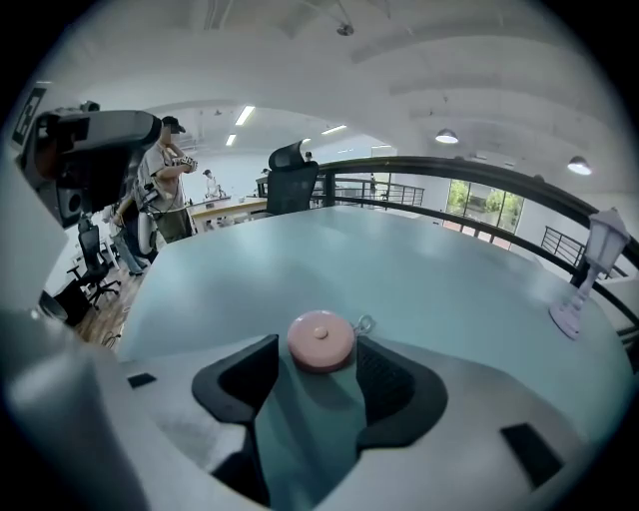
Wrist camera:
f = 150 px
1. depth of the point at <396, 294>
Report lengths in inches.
It's roughly 6.9 inches from the lens.
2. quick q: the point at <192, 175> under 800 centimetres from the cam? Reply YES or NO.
YES.
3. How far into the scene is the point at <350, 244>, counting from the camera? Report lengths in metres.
Somewhere near 0.319 metres.
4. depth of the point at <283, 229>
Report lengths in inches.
Approximately 16.3 inches.
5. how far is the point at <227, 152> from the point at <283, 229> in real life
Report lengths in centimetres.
Just about 613.4 centimetres.
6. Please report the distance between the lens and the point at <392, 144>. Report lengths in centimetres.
Looks like 328.1 centimetres.
